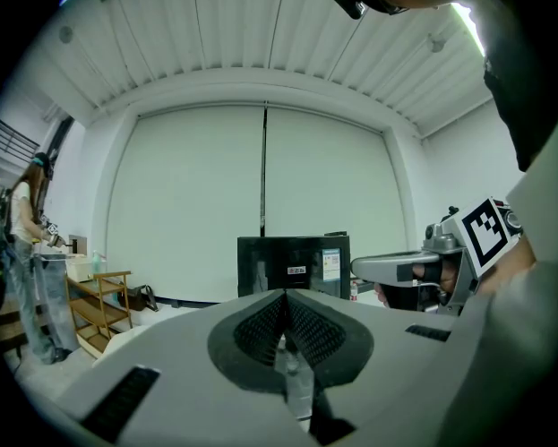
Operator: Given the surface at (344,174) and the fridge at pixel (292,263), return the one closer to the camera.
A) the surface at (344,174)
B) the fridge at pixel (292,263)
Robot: B
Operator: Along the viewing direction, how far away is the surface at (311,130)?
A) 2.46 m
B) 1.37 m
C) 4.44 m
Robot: B
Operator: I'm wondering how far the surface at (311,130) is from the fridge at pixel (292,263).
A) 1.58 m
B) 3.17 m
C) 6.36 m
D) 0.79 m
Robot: A
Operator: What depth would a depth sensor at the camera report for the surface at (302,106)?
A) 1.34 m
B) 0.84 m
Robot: A
